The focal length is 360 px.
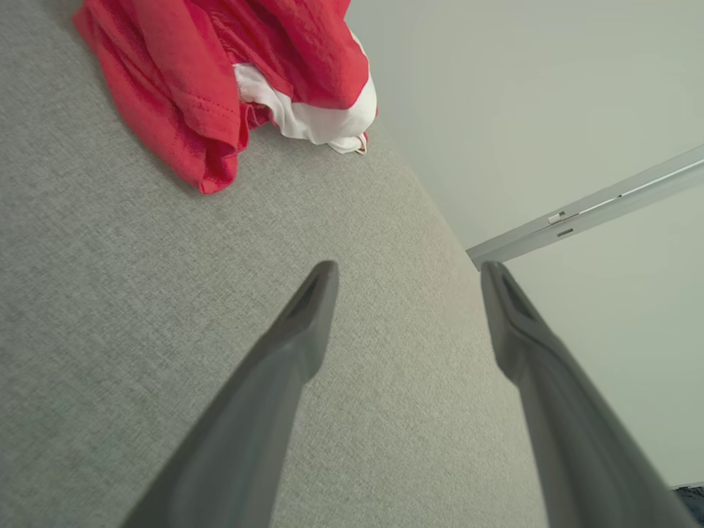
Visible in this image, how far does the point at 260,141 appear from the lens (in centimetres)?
25.8

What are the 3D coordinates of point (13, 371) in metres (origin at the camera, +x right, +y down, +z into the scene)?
(-0.119, 0.038, 0.137)

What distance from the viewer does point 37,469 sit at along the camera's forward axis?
0.444 ft

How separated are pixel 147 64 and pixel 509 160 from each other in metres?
0.698

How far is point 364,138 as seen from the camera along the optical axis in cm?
35.7

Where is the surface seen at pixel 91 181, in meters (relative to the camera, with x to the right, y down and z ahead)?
(-0.116, -0.037, 0.171)

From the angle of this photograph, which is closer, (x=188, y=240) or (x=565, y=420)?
(x=565, y=420)

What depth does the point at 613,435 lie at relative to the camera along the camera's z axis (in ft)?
0.177

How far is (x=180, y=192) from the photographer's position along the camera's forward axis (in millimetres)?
199

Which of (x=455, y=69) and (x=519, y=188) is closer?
(x=455, y=69)

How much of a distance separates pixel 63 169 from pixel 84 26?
8.3cm

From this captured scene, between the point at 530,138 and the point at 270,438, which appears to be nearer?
the point at 270,438

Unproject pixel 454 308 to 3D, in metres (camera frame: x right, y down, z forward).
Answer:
(0.112, 0.048, 0.381)

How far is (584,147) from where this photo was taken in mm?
656

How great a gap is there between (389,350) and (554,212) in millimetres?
657

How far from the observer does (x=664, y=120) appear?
1.918ft

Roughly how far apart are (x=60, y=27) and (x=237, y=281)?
154 mm

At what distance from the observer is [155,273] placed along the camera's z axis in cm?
17.7

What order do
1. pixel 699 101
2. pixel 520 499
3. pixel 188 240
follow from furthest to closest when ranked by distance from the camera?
pixel 699 101, pixel 520 499, pixel 188 240

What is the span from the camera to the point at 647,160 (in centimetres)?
62.8

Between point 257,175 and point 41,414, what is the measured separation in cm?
16.1

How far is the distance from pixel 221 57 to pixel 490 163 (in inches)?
25.98

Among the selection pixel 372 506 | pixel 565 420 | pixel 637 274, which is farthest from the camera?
pixel 637 274
